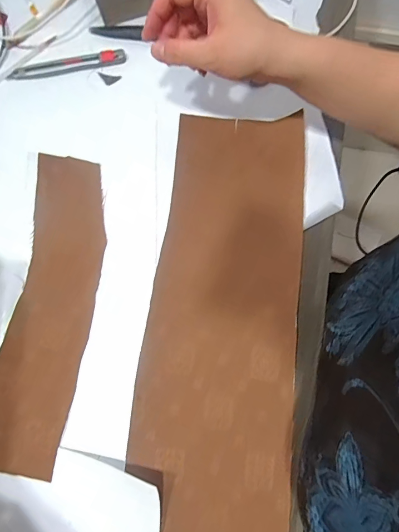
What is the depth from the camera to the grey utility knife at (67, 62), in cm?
44.9
